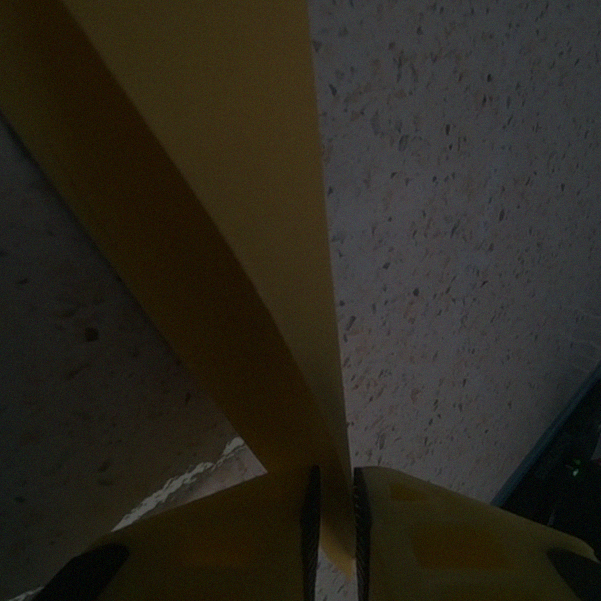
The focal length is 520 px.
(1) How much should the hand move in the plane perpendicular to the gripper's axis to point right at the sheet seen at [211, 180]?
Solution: Left: 0.6 inches, up: 2.3 inches
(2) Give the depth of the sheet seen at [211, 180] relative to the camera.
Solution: 2.4 inches
